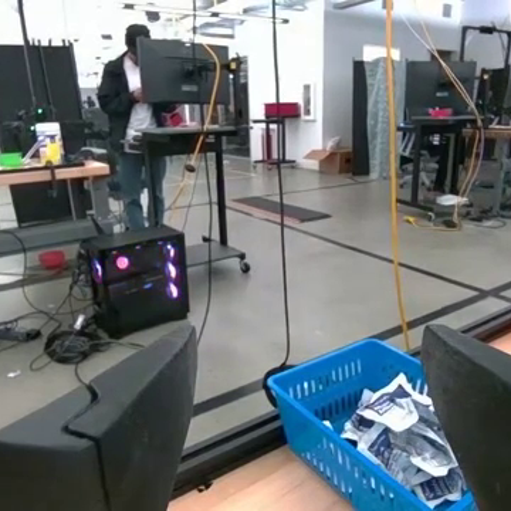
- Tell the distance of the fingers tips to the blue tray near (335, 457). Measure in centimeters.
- Looks like 20.2 centimeters.
